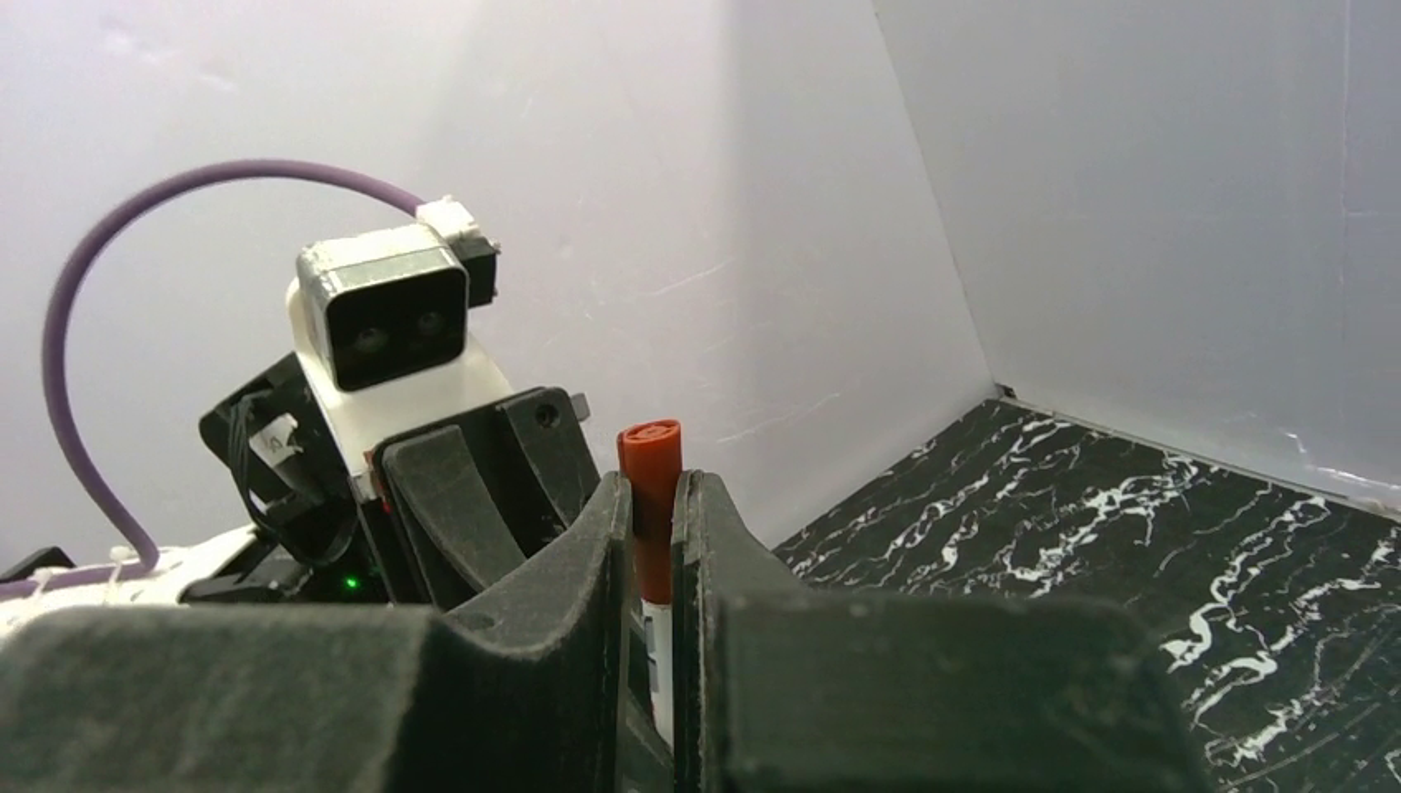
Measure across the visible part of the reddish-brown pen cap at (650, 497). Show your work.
Actual size ≈ 3.5 cm
Endpoints: (650, 423), (650, 602)
Apparent size = 602 - 423 = 179 px
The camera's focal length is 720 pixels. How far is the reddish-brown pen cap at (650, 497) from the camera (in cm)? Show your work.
Depth = focal length · actual size / apparent size = 720 · 3.5 / 179 = 14.1 cm
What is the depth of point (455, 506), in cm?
20.3
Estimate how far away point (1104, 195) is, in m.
0.67
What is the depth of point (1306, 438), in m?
0.61
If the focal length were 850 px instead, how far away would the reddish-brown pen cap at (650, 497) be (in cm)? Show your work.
Depth = focal length · actual size / apparent size = 850 · 3.5 / 179 = 16.6 cm
